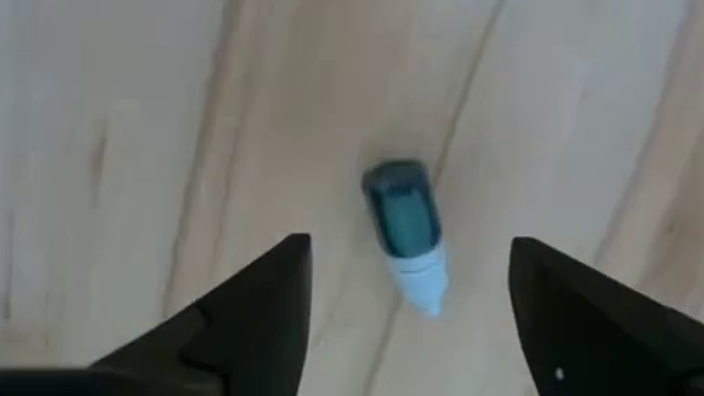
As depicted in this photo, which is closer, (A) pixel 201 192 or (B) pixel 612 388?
(B) pixel 612 388

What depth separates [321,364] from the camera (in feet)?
0.617

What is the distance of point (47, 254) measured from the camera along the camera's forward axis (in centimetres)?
16.6

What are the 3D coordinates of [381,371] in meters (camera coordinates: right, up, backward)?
(0.010, -0.058, -0.191)

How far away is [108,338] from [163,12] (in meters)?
0.102

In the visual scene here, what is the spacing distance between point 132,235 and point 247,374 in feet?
0.370

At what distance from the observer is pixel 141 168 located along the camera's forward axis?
0.525ft

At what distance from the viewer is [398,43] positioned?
15.4cm

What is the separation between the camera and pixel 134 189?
0.531ft

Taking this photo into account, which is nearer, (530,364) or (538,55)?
(530,364)

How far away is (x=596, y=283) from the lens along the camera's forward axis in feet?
0.275

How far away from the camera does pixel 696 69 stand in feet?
0.541

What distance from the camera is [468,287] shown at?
18.3cm

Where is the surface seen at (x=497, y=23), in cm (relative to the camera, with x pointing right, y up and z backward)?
(4.2, 5.0, -15.5)

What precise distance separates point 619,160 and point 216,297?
0.466 ft

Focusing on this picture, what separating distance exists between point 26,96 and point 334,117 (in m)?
0.084

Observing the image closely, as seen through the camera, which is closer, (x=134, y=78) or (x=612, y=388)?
(x=612, y=388)

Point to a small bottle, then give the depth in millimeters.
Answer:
(406, 234), 153 millimeters
